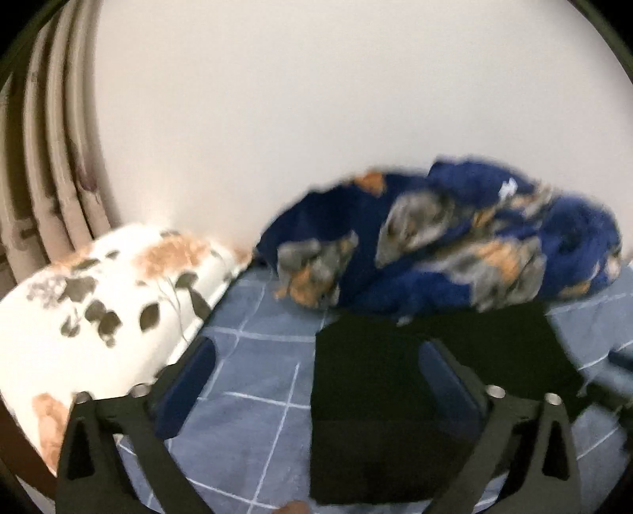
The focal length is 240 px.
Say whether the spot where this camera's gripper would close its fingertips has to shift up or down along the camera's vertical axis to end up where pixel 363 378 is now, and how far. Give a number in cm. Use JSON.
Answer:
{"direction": "down", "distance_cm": 9.0}

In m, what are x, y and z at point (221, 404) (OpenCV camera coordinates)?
(-0.113, 0.161, 0.238)

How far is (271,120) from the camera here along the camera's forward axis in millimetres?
419

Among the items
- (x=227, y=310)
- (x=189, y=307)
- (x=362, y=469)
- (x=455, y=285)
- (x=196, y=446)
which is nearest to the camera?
(x=362, y=469)

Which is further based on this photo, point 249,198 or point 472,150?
point 249,198

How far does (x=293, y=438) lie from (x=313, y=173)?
1.445 ft

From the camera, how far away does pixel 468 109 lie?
1.100 feet

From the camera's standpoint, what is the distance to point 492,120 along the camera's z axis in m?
0.330

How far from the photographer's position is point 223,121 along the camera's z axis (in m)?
0.427

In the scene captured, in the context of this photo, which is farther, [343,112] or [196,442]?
[343,112]

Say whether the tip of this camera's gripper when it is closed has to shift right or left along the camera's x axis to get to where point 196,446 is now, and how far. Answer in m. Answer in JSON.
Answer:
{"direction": "left", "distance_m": 0.132}

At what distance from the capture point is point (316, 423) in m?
0.214

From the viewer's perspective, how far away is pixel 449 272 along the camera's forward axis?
29.4 centimetres

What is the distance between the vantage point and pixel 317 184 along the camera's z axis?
1.525ft

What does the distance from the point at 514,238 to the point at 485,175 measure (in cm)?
10.9

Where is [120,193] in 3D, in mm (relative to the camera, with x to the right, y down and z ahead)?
(-602, -226, 540)

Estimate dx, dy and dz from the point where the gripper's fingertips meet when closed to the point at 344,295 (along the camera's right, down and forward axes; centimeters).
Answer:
(3.7, 0.3, 20.3)

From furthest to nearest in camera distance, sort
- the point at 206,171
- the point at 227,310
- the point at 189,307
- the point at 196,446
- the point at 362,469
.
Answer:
1. the point at 206,171
2. the point at 227,310
3. the point at 189,307
4. the point at 196,446
5. the point at 362,469

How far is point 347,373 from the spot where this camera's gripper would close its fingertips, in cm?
16.2

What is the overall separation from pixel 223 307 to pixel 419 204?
1.208ft

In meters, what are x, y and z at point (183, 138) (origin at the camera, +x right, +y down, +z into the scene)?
(-0.316, -0.304, 0.452)

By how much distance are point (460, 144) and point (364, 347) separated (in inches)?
16.37

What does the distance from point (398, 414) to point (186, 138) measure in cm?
64.1

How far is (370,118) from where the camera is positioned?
0.389 meters

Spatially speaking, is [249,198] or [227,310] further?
[249,198]

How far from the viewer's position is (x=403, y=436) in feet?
0.579

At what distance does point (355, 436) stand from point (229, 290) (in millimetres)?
364
